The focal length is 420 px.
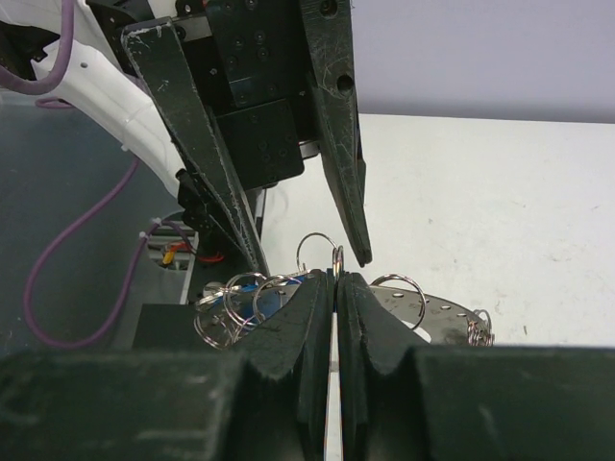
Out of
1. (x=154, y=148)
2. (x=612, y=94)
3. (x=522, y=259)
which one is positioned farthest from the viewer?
(x=612, y=94)

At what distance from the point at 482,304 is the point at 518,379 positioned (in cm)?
54.7

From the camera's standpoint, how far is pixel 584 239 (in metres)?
0.58

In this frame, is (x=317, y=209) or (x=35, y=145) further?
(x=35, y=145)

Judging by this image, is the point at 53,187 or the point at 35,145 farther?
the point at 35,145

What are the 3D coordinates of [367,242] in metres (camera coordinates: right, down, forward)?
(0.027, 0.005, 0.186)

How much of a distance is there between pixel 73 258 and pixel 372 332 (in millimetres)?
584

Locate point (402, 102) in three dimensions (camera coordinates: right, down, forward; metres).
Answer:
(0.168, -0.226, 0.723)

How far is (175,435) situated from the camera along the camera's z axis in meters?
0.03

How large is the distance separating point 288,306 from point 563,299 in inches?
21.66

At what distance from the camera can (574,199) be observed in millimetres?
620

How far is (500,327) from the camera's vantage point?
509 mm

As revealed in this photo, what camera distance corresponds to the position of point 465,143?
688 millimetres

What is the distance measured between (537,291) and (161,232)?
51.2 centimetres

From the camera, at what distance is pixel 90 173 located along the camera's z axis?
658mm

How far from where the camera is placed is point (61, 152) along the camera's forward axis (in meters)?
0.68

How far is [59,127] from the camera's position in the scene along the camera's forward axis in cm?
71.3
